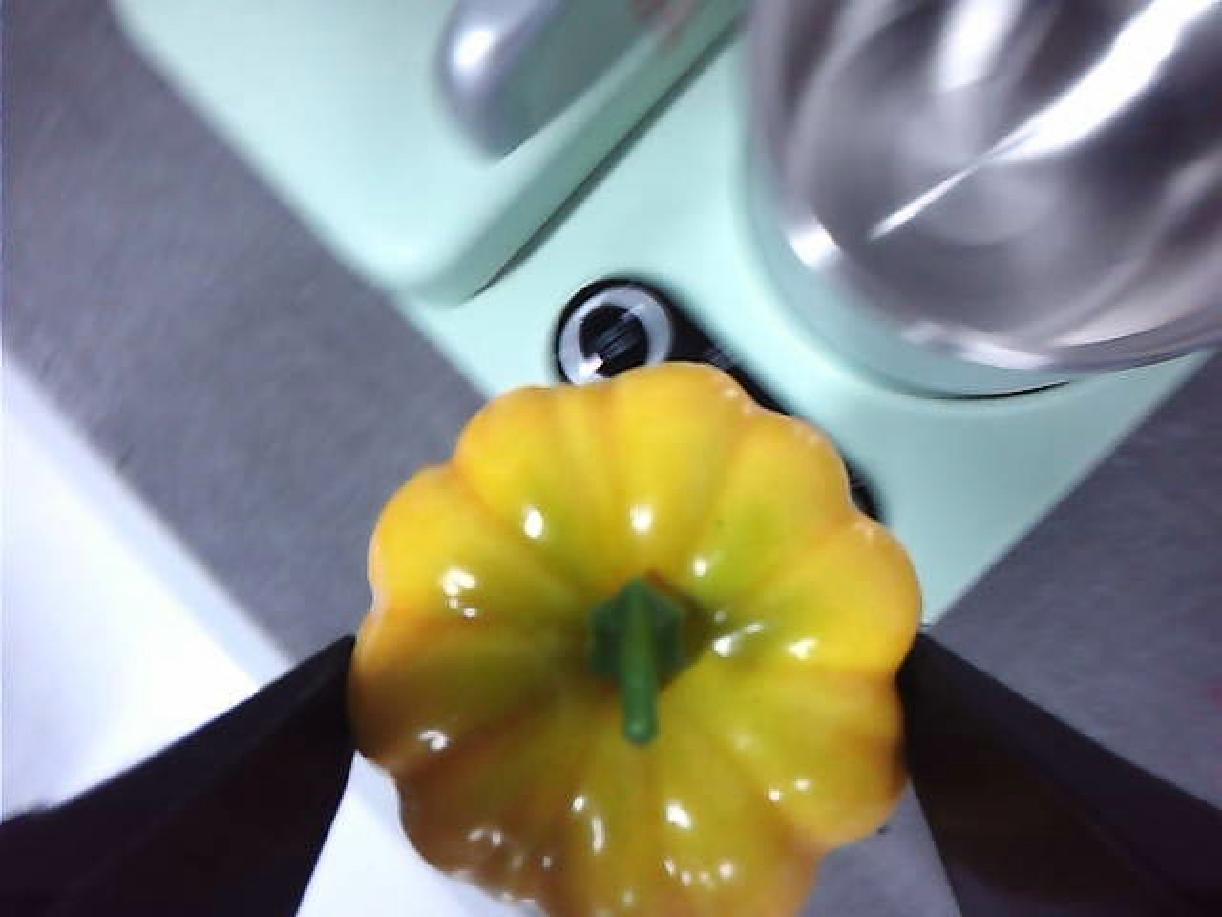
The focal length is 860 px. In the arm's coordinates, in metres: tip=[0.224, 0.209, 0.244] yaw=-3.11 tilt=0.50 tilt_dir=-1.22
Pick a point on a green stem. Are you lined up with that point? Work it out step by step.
Green stem: pixel (640, 656)
Where the gripper would land: (633, 662)
Offset right in the picture: about 0.005 m
Offset up in the picture: about 0.004 m
Picture right, in the arm's axes = (cos(yaw), sin(yaw)) = (cos(-3.11), sin(-3.11)) = (-1.000, -0.032)
Picture up, in the arm's axes = (-sin(yaw), cos(yaw)) = (0.032, -1.000)
Move = offset right * picture right + offset up * picture up = 0.005 * (-1.000, -0.032) + 0.004 * (0.032, -1.000) = (-0.005, -0.004) m
Goal = tip + move = (0.224, 0.209) + (-0.005, -0.004) = (0.219, 0.205) m
Length of the move = sqrt((-0.005)^2 + (-0.004)^2) = 0.006 m
Lined up (within 0.02 m)? 0.006 < 0.02, so yes
